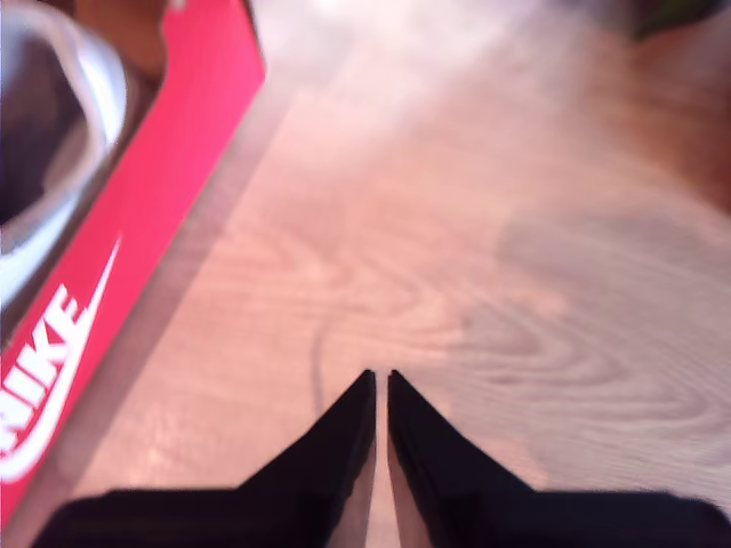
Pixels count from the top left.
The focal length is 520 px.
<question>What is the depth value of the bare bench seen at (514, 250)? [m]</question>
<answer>0.281 m</answer>
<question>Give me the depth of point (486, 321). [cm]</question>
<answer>27.5 cm</answer>
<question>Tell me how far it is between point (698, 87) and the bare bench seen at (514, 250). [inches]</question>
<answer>5.8 in</answer>
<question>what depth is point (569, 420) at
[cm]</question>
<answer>26.9 cm</answer>
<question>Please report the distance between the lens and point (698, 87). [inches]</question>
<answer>11.8 in</answer>
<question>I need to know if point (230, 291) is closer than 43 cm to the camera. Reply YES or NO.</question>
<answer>YES</answer>
